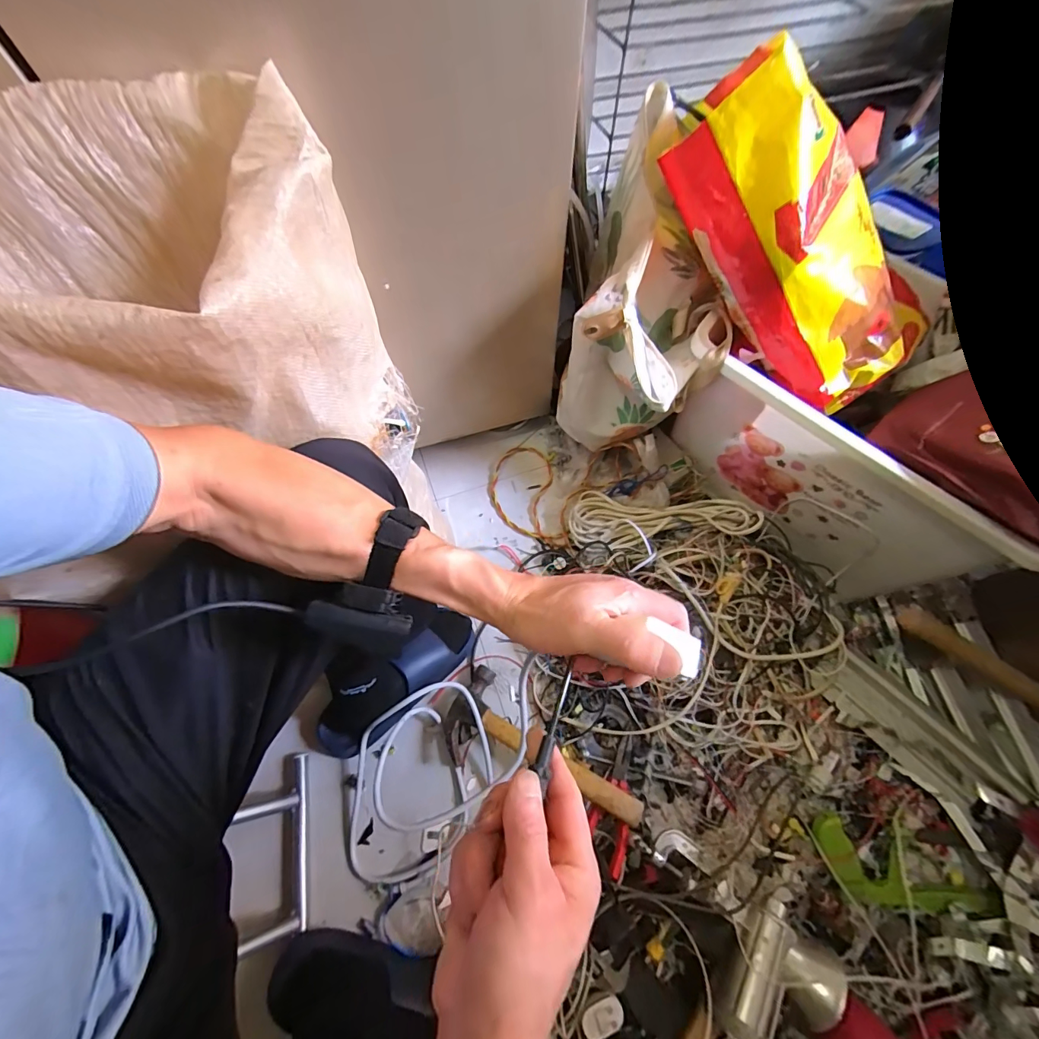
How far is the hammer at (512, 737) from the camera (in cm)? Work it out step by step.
Opposite edges: (520, 676), (640, 823)
True span parallel to the image plane ~ 27.9 cm
Span in the image = sqrt((640 - 520)**2 + (823 - 676)**2) = 190 px
Focal length ~ 440 px
Distance = focal length * true span / span in the image = 440 * 27.9 / 190 = 64.6 cm
